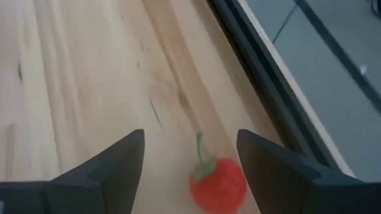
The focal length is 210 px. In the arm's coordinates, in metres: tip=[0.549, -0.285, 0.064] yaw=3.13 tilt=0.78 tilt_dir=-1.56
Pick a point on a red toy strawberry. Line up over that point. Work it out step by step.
Red toy strawberry: at (219, 183)
Spot straight below the gripper: (188, 155)
Offset right in the picture ≈ 0.018 m
Offset up in the picture ≈ -0.023 m
Picture right, in the arm's axes = (cos(yaw), sin(yaw)) = (cos(3.13), sin(3.13)) = (-1.000, 0.012)
Picture up, in the arm's axes = (-sin(yaw), cos(yaw)) = (-0.012, -1.000)
Move = offset right × picture right + offset up × picture up = 0.018 × (-1.000, 0.012) + (-0.023) × (-0.012, -1.000) = (-0.018, 0.023) m
Goal = tip + move = (0.549, -0.285) + (-0.018, 0.023) = (0.531, -0.262) m
Distance to move = √((-0.018)² + 0.023²) = 0.029 m
Lined up before the move (within 0.02 m)? 0.029 ≥ 0.02, so no
